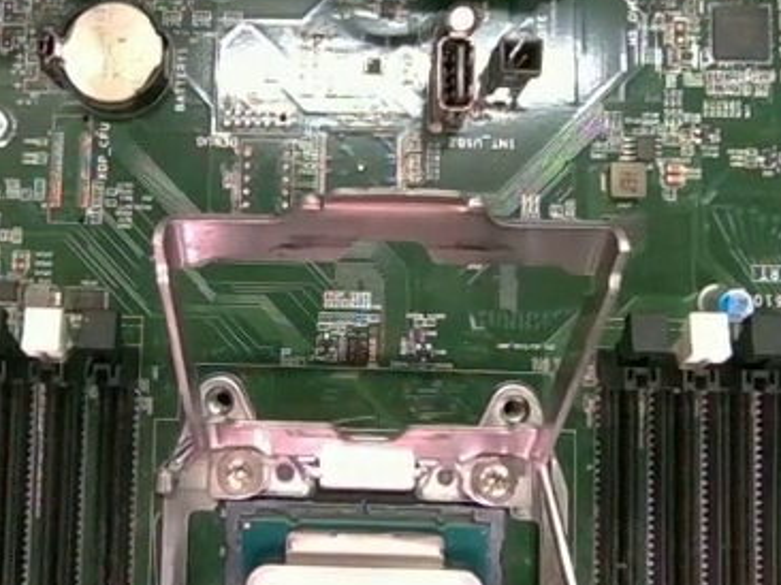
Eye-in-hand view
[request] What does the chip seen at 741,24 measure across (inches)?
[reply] 0.4 in.
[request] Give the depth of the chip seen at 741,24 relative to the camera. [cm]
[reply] 16.4 cm.
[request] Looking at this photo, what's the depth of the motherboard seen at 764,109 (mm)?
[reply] 163 mm.
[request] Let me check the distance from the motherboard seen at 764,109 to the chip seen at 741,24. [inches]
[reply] 0.7 in.
